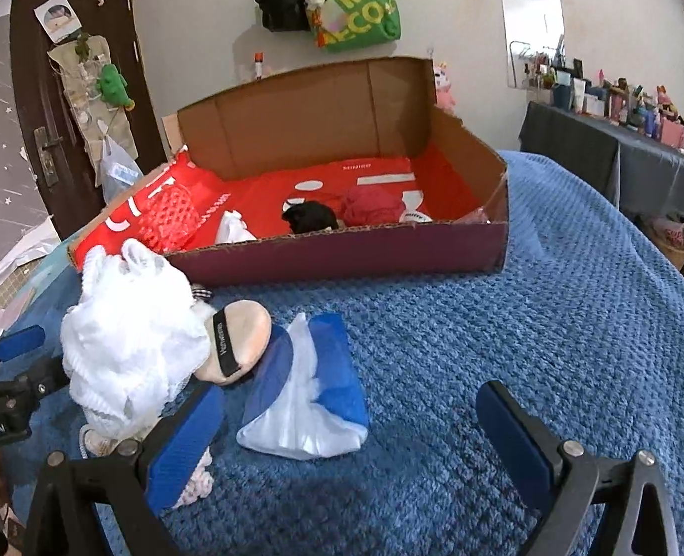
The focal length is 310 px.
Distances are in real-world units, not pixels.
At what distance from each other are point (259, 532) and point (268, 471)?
0.027 m

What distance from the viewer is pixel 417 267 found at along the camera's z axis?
0.586 ft

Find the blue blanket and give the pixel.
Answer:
[572, 308]

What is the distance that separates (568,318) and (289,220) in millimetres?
194

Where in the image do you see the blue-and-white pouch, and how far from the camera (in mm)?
[313,399], 113 mm

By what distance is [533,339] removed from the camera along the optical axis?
0.132 m

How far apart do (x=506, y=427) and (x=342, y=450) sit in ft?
0.187

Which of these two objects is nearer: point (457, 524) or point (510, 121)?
point (457, 524)

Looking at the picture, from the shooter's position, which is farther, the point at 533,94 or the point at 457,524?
the point at 533,94

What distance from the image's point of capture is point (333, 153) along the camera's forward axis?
0.387 m

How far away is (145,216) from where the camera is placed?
0.235m

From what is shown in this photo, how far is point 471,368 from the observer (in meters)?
0.129

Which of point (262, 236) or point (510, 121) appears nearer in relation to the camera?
point (262, 236)

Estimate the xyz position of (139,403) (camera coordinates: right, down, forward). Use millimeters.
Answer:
(-86, 51, 100)

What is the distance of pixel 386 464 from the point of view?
0.100m

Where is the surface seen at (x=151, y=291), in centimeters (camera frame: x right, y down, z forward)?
(-8.6, 0.5, 11.9)

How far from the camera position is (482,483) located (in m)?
0.085

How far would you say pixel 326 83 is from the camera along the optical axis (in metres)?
0.329

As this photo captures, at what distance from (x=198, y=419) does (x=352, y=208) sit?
0.554 ft
